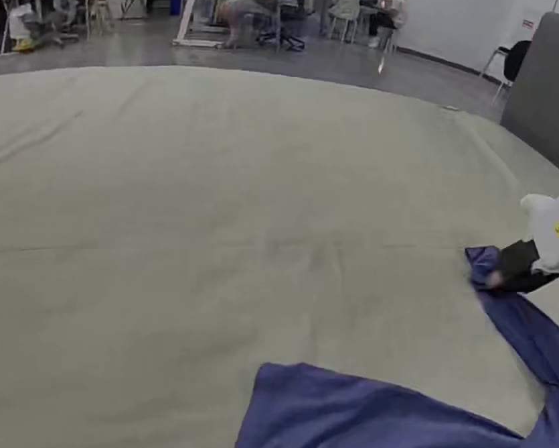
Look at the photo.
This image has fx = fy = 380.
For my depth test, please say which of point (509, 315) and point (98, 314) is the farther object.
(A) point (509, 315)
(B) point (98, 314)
A
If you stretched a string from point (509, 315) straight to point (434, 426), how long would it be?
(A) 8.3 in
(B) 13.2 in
A
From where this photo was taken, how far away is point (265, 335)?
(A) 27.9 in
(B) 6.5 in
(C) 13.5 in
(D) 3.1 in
C
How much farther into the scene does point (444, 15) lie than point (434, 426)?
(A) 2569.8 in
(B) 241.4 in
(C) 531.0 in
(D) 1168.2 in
B
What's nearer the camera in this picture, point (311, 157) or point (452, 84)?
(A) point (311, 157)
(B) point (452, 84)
A
